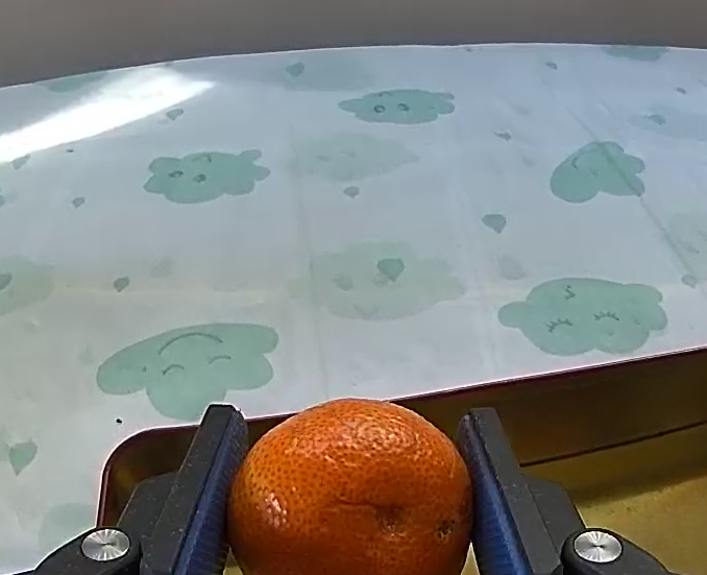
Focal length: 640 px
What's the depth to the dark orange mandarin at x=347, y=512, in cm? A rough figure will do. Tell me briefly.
9 cm or so.
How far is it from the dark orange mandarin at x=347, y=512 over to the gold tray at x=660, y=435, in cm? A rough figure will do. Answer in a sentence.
I'd say 15 cm.
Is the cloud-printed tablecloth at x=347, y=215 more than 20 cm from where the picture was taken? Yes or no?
yes
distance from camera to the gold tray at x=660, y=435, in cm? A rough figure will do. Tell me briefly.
Depth: 20 cm.
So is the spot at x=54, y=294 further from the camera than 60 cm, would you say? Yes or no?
no
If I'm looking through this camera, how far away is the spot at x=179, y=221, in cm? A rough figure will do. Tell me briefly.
Maybe 30 cm.
